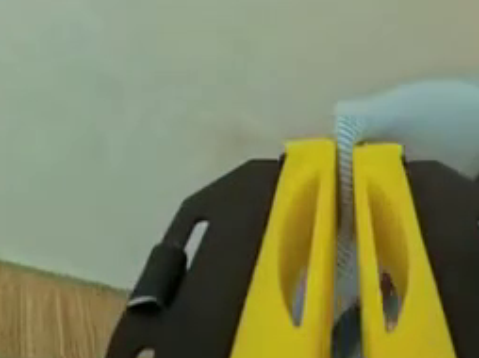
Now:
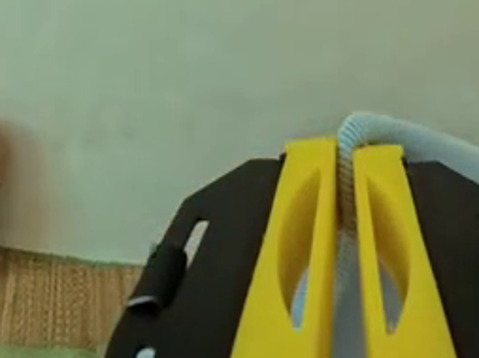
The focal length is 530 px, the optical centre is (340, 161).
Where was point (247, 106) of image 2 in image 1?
[119, 84]
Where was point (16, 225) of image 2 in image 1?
out of view
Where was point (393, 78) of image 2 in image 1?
[283, 77]
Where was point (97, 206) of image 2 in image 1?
out of view
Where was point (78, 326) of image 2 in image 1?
out of view
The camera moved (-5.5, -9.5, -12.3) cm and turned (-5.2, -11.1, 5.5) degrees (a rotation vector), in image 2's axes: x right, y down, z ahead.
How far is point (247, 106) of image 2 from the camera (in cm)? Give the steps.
Match in image 1: (119, 84)
Lens distortion: too large to triangulate
Estimated depth ≈ 123.9 cm
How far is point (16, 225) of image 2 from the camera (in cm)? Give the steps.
Match in image 1: out of view, so can't triangulate
Estimated depth ≈ 113.3 cm
